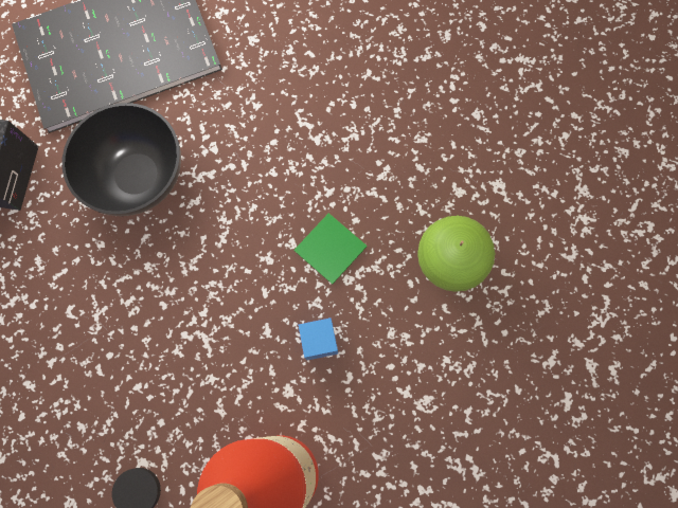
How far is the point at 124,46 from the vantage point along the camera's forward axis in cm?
78.3

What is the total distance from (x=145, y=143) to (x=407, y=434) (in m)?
0.418

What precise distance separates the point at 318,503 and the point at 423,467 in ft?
0.354

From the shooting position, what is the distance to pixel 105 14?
794mm

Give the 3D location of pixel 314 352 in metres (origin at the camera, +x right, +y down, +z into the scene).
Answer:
(-0.024, 0.097, 0.671)

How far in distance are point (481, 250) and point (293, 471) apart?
28.3 cm

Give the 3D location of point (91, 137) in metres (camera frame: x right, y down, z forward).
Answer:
(-0.264, -0.125, 0.738)

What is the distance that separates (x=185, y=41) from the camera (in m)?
0.782

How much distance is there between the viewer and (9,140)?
710 mm

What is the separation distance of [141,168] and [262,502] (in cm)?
43.3

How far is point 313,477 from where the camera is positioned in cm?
60.2

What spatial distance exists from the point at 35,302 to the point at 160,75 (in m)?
0.281

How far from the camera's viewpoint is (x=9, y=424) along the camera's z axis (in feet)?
2.288

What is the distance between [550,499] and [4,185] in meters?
0.631

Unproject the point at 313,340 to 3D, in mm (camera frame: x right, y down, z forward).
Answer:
(-25, 85, 674)

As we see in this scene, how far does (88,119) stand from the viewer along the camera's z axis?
72.0 cm

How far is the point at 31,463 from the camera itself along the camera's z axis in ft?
2.256

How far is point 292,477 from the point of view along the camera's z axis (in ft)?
1.605
